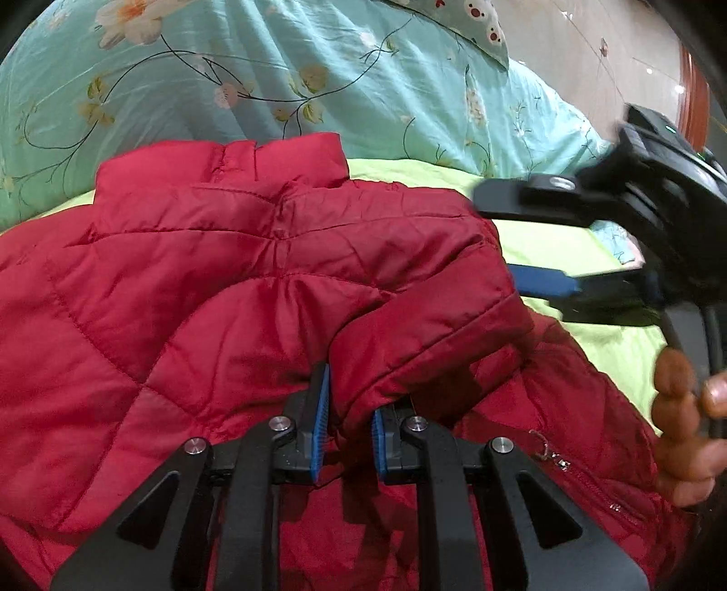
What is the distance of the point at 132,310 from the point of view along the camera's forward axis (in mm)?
106

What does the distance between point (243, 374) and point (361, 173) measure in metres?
0.303

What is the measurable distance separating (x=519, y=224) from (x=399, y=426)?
0.412m

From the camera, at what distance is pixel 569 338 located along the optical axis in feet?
0.612

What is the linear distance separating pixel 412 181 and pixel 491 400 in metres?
0.303

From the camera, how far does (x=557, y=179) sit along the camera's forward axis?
0.076m

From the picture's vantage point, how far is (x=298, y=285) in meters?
0.123

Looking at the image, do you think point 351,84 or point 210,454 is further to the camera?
point 351,84

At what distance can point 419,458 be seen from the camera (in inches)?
2.64

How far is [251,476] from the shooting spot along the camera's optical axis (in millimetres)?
55

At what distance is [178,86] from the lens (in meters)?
0.198

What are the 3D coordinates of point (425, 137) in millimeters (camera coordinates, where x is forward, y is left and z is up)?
(378, -115, 249)

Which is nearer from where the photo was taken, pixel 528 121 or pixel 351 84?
pixel 351 84

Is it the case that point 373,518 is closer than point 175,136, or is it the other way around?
point 373,518

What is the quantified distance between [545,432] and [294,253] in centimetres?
18.4

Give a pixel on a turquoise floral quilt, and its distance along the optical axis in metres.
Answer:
(272, 68), 0.235 metres

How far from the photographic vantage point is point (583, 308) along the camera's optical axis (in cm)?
13.4

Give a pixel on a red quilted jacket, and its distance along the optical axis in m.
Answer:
(191,291), 0.121 m

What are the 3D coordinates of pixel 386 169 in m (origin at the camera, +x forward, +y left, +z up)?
(0.356, -0.049, 0.176)
